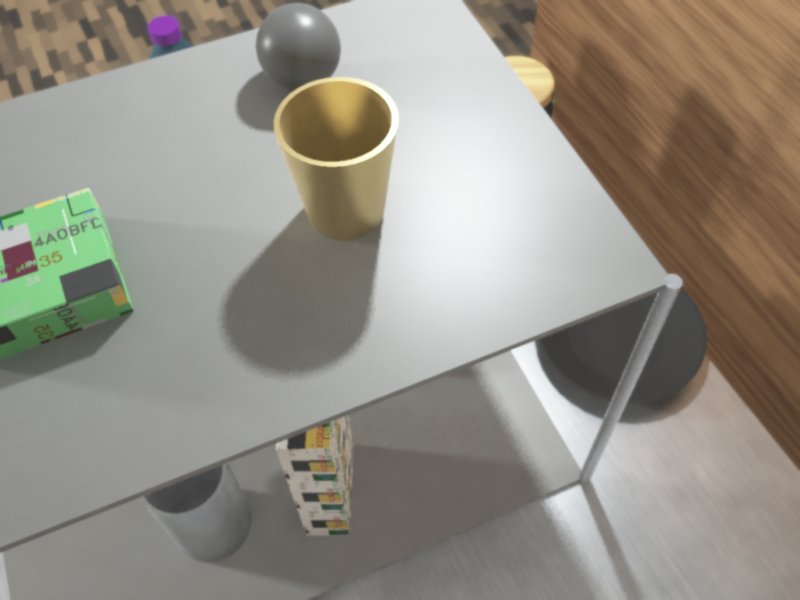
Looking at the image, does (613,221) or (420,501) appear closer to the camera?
(613,221)

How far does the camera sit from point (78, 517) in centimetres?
41.0

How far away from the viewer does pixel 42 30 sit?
2.45 metres

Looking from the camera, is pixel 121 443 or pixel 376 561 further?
pixel 376 561

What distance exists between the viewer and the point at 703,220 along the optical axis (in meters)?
0.95

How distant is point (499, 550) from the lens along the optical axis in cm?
70.5

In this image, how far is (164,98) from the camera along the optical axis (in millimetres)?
571

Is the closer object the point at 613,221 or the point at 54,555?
the point at 613,221

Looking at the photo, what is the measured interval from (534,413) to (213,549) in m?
0.31

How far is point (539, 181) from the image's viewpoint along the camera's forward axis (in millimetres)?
523

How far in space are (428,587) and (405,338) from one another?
1.035 feet

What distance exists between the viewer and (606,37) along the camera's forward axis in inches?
38.67

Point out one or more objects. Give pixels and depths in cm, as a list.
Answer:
- cup [339, 135]: 49.5 cm

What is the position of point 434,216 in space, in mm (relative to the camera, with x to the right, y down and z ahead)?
(21, -51, 509)

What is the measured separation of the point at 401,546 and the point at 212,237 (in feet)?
1.11

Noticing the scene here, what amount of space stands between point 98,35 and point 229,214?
2.19 m

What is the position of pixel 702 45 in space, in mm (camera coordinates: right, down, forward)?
(306, -257, 836)

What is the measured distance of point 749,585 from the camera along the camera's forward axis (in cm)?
68.5
